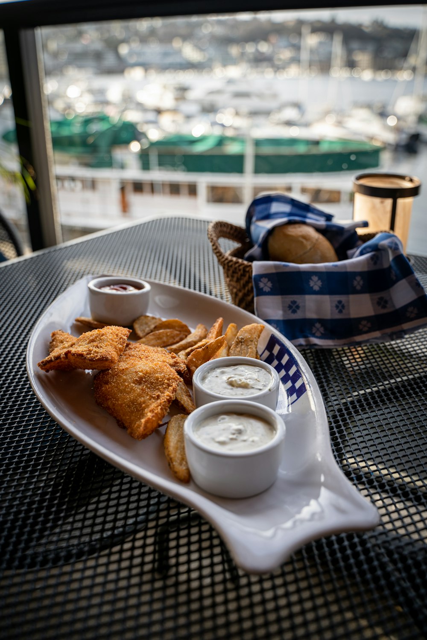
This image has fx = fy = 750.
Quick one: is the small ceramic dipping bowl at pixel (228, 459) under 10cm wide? yes
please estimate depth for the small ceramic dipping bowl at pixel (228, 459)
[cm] 51.2
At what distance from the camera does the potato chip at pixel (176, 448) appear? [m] 0.567
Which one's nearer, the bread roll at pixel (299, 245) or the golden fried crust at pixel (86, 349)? golden fried crust
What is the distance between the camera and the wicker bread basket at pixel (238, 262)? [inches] 31.4
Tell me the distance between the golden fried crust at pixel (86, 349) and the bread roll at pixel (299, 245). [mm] 289
